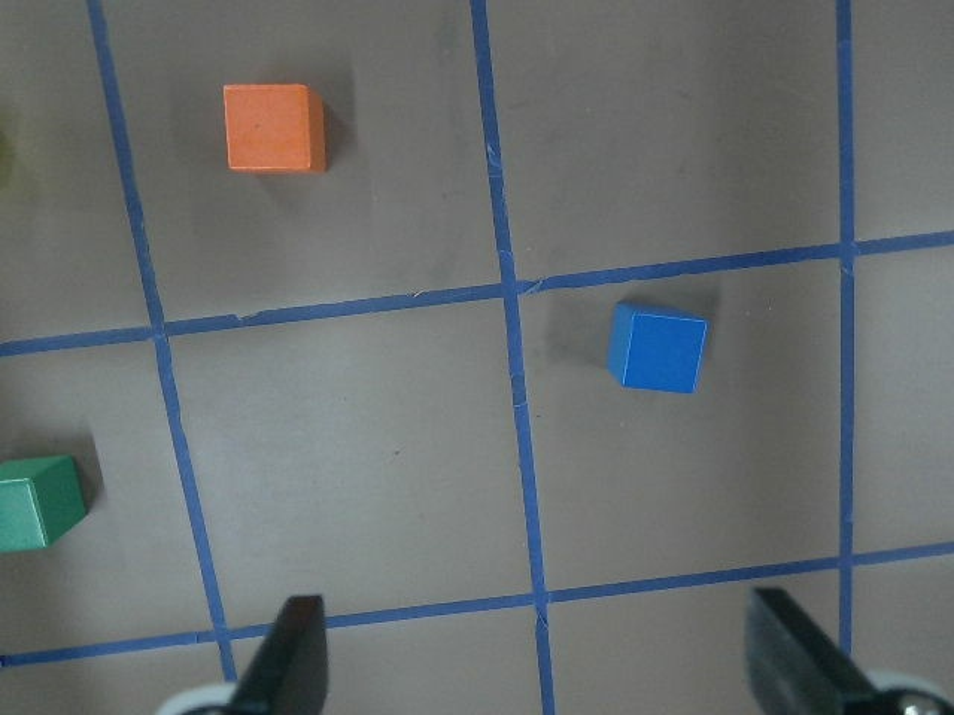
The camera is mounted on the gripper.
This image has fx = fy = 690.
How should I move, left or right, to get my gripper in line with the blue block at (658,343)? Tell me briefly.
Should be right.

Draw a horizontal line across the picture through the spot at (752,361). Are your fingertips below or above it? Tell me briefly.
The fingertips appear below the spot at (752,361) in the picture.

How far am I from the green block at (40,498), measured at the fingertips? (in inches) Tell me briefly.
Something like 17.0 in.

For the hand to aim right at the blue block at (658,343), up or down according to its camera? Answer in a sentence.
Go up.

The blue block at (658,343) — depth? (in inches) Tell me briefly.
About 17.6 in from the camera.

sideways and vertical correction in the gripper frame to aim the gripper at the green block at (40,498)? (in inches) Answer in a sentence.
You'd move 12.1 in left and 2.7 in down.

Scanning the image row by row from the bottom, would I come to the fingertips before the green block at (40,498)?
Yes.

